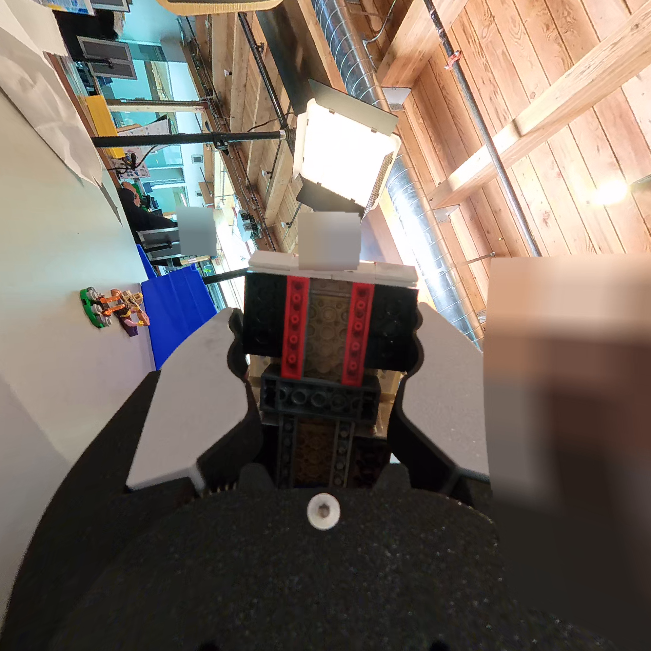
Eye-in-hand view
extra camera distance the point at (126, 297) compared to the point at (269, 292) (meters):
0.193
distance from the point at (275, 288) to the point at (284, 258) (meters):
0.013
the point at (608, 40) z-depth (meters):
1.324
